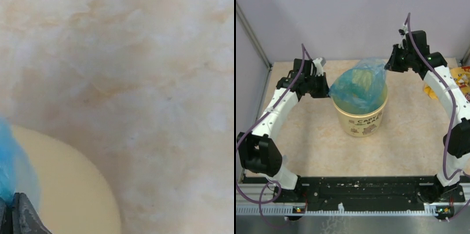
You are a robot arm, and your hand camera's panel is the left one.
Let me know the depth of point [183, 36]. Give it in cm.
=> 41.7 cm.
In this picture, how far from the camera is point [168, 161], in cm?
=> 40.7 cm.
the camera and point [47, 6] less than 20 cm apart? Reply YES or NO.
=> NO.
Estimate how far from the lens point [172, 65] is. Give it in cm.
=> 41.6 cm.
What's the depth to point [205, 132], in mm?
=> 402 mm.
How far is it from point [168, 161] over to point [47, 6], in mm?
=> 226 mm.
